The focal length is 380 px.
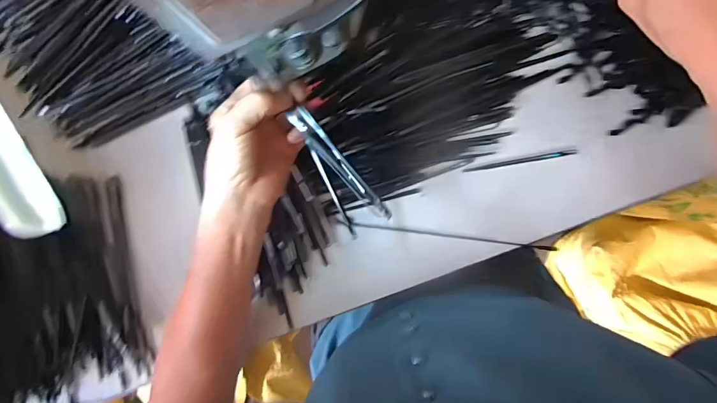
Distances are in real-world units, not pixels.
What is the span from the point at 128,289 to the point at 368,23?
349 mm

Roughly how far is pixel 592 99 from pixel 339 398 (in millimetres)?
321

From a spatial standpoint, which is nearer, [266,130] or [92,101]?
[266,130]

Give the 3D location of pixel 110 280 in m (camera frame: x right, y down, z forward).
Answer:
(-0.249, 0.080, 0.386)

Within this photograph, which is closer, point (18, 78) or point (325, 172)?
point (325, 172)

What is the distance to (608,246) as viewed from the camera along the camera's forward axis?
774mm

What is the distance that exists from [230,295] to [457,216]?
20.7 centimetres

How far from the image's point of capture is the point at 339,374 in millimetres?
295

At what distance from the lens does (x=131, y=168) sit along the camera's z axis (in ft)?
1.30

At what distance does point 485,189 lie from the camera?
0.35 metres

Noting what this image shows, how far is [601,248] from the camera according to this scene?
785 millimetres

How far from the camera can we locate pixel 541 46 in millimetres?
344

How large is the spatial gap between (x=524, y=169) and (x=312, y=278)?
0.722ft

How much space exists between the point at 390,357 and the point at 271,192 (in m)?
0.15

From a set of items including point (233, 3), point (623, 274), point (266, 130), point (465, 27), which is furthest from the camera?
point (623, 274)

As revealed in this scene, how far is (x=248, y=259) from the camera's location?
0.980ft

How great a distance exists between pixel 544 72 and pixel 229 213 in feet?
0.97

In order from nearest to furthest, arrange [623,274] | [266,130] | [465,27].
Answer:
1. [266,130]
2. [465,27]
3. [623,274]

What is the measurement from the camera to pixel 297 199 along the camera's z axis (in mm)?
358

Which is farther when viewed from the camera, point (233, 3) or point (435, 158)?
point (435, 158)

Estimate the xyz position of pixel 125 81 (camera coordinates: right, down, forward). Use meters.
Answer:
(-0.231, -0.119, 0.382)

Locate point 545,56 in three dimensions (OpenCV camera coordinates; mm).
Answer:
(166, -129, 342)

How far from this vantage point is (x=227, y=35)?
0.20 m
